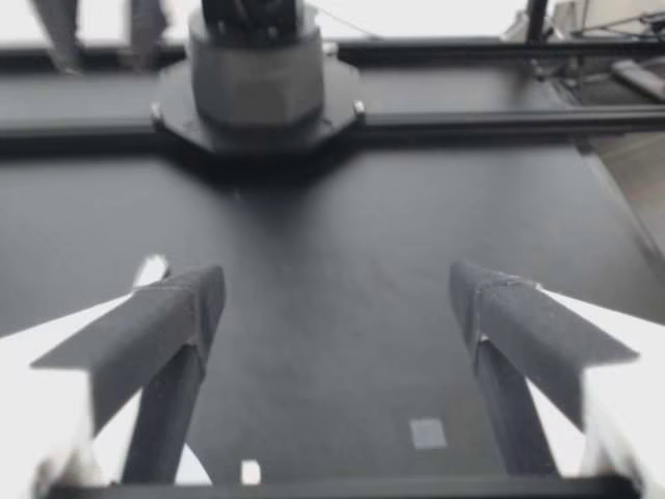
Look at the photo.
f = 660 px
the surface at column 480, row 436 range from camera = 401mm.
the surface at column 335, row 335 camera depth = 458mm.
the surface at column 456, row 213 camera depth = 557mm.
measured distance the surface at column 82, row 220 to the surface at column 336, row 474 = 308mm.
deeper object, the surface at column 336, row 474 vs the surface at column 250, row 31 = The surface at column 250, row 31.
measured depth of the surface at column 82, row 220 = 544mm.
